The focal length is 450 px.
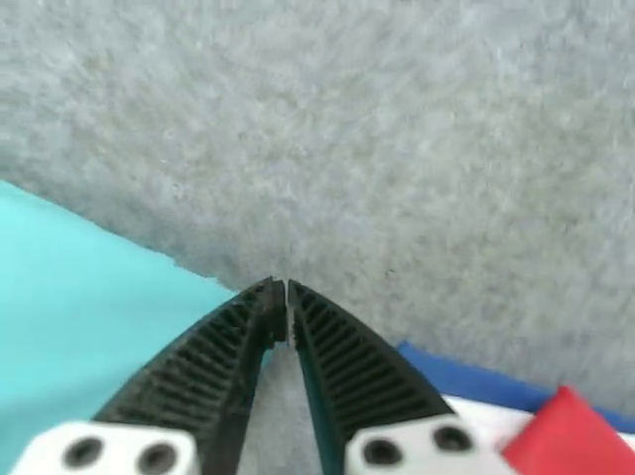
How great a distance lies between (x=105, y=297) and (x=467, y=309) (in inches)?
5.16

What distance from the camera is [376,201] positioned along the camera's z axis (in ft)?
0.541

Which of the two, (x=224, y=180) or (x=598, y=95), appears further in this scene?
(x=598, y=95)

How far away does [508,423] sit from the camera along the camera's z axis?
0.160 m

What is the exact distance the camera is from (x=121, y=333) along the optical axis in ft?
0.500

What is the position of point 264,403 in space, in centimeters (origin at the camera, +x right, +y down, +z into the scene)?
(-1.9, 6.1, 16.6)

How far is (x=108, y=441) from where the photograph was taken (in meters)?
0.074

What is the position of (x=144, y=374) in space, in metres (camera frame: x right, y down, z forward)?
(-0.036, 0.028, 0.094)

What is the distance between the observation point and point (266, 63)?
153mm

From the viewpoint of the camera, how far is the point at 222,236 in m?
0.157

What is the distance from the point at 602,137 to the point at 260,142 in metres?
0.133

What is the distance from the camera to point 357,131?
0.161 m

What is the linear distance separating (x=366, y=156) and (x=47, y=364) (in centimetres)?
13.0

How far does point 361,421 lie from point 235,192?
9.5 cm

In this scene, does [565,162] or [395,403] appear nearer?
[395,403]

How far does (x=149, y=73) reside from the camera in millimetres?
147

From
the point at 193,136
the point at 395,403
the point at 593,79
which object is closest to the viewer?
the point at 395,403

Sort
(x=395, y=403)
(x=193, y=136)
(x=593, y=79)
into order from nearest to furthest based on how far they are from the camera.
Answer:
(x=395, y=403) < (x=193, y=136) < (x=593, y=79)

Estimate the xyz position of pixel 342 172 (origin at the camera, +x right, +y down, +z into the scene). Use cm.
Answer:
(0.9, -2.3, 16.2)

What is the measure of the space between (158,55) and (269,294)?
0.087m

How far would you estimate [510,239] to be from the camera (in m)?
0.176

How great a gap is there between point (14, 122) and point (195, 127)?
0.056 meters
